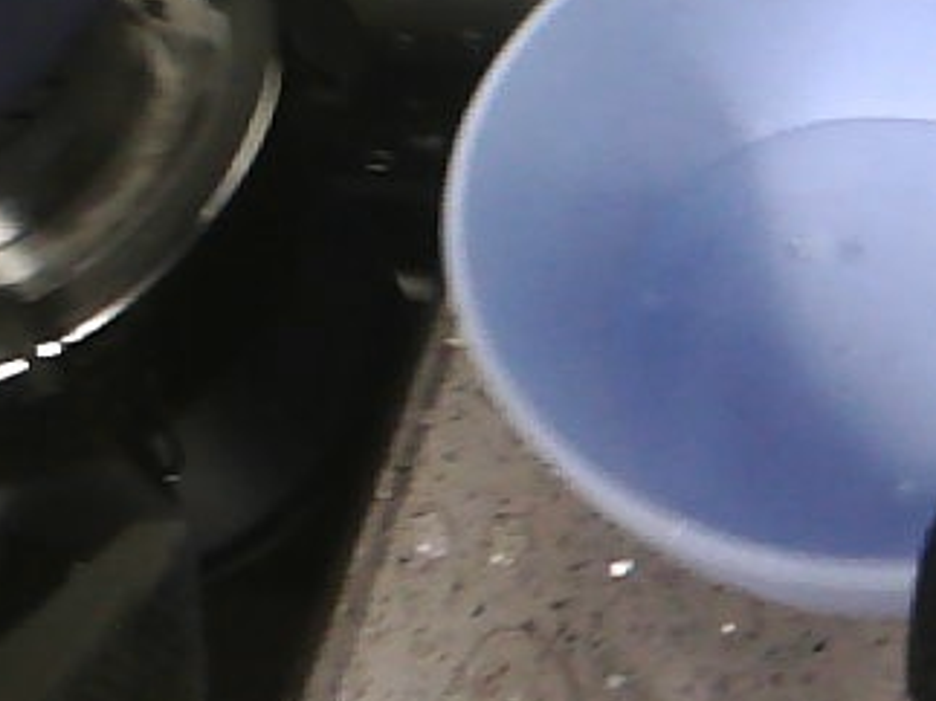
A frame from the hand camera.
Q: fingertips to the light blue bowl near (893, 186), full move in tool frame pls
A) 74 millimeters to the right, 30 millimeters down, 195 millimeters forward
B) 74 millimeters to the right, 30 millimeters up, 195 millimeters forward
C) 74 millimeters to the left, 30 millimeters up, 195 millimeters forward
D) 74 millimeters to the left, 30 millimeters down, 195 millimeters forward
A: A
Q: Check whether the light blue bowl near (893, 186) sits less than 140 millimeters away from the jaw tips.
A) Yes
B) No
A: B
